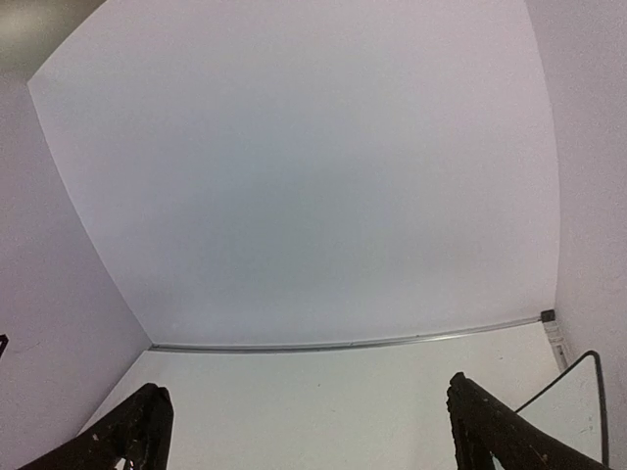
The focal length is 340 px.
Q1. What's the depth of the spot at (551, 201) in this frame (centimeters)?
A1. roughly 47.7 cm

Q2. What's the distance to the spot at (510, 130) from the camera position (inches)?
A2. roughly 17.7 in

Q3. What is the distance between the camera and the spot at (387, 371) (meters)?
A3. roughly 0.610 m

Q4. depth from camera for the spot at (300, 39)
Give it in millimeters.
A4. roughly 474 mm

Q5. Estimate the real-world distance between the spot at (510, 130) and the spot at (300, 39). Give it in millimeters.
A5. roughly 363 mm

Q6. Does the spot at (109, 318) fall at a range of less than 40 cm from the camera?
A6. no

